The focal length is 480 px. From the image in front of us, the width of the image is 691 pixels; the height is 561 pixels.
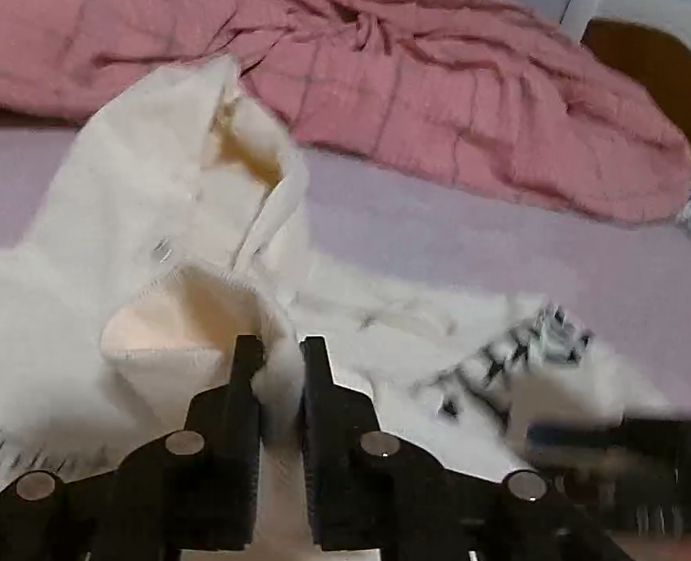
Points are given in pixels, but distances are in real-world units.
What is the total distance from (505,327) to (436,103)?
307 mm

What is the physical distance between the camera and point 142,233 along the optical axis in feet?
1.063

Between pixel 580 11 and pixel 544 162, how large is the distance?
3.402ft

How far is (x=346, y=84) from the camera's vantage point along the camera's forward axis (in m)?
0.542

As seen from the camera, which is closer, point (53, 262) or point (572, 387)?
point (53, 262)

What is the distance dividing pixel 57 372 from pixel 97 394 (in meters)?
0.027

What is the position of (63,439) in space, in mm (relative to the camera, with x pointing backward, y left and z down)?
(-199, 134, 83)

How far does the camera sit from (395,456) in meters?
0.081

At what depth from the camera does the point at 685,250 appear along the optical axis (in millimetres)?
792

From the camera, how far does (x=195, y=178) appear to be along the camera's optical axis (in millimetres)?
380

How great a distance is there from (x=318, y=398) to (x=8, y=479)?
175 mm

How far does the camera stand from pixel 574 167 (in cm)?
68.0

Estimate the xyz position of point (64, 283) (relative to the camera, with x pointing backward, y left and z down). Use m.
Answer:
(-0.264, 0.173, 0.006)

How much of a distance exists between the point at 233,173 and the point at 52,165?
170 millimetres

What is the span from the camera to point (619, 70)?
1.178m

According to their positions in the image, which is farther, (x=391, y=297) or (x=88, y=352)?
(x=391, y=297)

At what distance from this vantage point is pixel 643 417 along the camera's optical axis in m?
0.234

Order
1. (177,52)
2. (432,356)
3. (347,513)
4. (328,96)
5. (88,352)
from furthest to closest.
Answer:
1. (328,96)
2. (177,52)
3. (432,356)
4. (88,352)
5. (347,513)

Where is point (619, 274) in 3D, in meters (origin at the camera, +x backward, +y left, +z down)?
(-0.593, -0.381, 0.002)

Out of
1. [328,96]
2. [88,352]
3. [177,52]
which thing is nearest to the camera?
[88,352]

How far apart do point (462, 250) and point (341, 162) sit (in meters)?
0.175

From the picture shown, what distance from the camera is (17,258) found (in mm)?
254

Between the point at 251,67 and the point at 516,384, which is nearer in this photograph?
the point at 516,384
